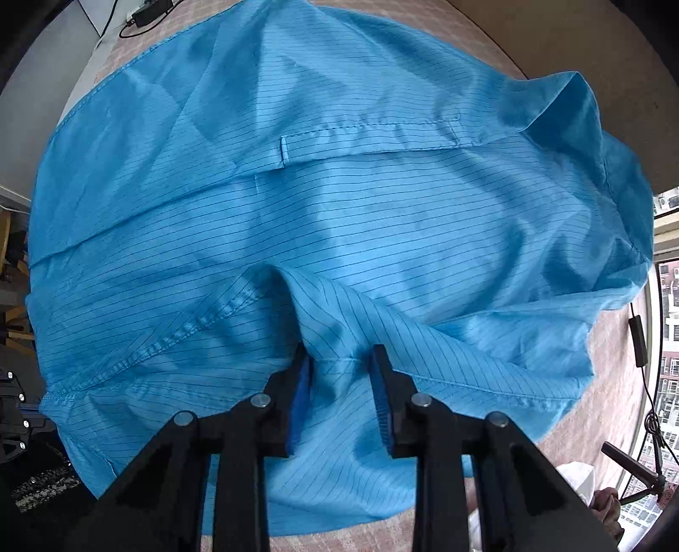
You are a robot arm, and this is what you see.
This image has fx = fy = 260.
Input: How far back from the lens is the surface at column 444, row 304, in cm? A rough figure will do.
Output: 12 cm
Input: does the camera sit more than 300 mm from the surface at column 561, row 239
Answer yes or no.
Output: No
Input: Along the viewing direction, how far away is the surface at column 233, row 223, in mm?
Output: 112 mm
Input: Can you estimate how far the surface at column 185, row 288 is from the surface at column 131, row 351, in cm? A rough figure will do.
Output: 5 cm
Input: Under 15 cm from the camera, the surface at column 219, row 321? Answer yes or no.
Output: Yes
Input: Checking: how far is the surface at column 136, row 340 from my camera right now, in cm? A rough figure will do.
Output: 10 cm
